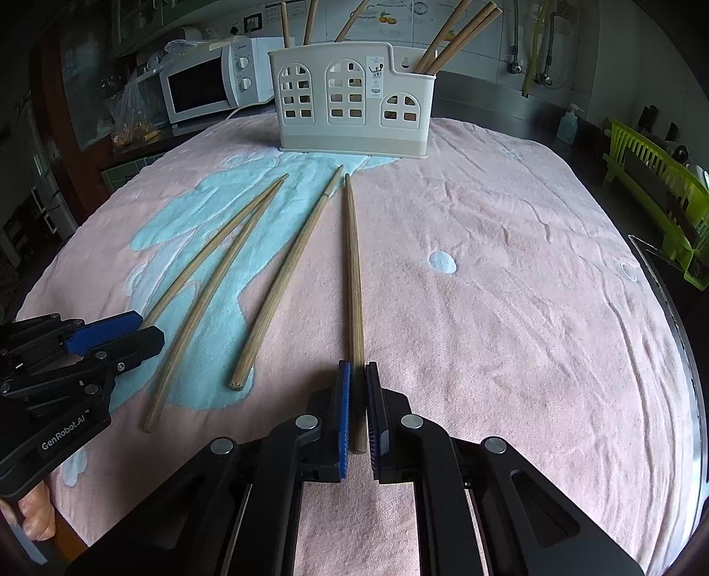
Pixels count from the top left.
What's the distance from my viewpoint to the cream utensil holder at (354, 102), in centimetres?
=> approximately 24.8cm
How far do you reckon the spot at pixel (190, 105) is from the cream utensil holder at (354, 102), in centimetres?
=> approximately 85.4cm
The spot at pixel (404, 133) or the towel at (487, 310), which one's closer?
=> the towel at (487, 310)
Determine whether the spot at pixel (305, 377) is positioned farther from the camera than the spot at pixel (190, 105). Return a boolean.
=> false
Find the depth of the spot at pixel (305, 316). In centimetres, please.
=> approximately 15.2cm
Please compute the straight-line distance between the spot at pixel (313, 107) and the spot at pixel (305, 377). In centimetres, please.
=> approximately 29.8cm
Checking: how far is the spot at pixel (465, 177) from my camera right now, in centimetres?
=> approximately 26.3cm
